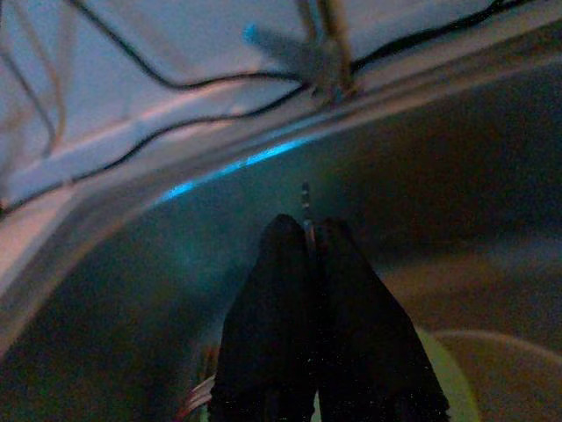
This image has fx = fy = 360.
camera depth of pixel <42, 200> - 38 cm
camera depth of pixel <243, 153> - 30 cm
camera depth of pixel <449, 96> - 25 cm
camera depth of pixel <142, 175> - 34 cm
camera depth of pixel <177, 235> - 30 cm
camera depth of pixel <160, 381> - 30 cm
